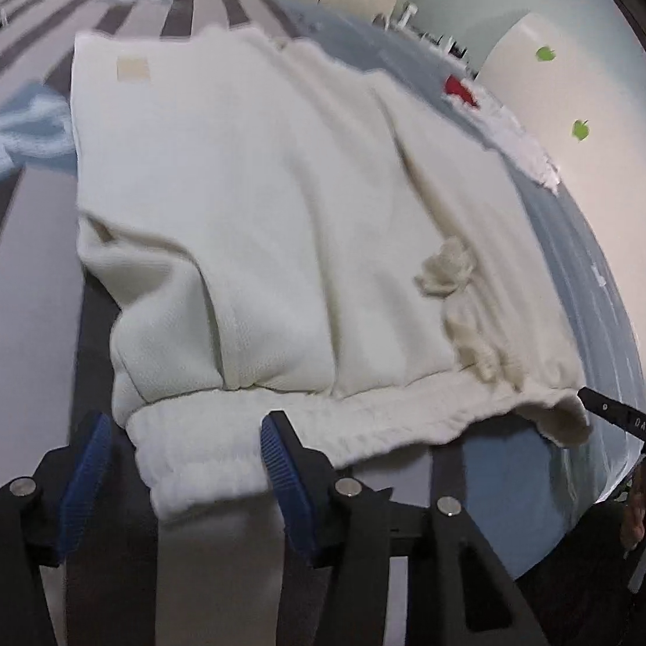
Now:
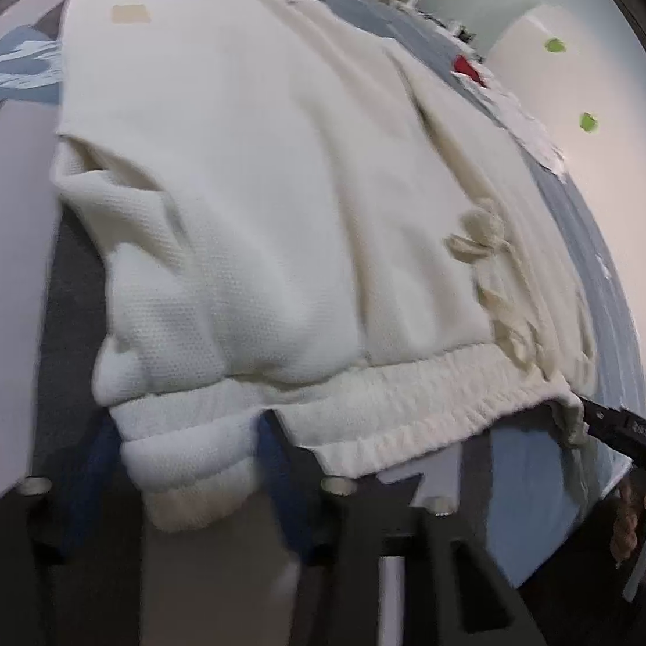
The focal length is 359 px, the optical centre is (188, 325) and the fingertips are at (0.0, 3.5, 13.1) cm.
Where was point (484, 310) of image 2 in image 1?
[449, 341]
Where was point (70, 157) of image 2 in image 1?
[91, 232]
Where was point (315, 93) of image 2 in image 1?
[299, 152]
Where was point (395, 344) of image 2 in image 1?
[365, 376]
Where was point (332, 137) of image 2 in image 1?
[311, 197]
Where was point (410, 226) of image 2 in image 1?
[382, 271]
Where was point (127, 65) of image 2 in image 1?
[132, 134]
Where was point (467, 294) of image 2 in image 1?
[435, 327]
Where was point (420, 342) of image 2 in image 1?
[389, 372]
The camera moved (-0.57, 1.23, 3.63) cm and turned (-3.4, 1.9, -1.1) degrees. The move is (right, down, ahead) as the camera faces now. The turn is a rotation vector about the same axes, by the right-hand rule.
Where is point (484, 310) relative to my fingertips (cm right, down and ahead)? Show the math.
Match in image 1: (449, 341)
Lens distortion: too large to triangulate
Depth ≈ 15.4 cm
Right of the camera ≈ 17.0 cm
Down from the camera ≈ -0.9 cm
From the fingertips = (right, down, depth) - fingertips = (17.0, -0.9, 15.4) - (0.0, 3.5, 13.1) = (17.0, -4.4, 2.3) cm
Between the fingers? no
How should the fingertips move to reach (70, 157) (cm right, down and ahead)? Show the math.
Match in image 1: (91, 232)
Lens distortion: too large to triangulate
Depth ≈ 13.9 cm
Right of the camera ≈ -5.2 cm
Down from the camera ≈ -7.4 cm
From the fingertips = (right, down, depth) - fingertips = (-5.2, -7.4, 13.9) - (0.0, 3.5, 13.1) = (-5.2, -10.9, 0.8) cm
Between the fingers? no
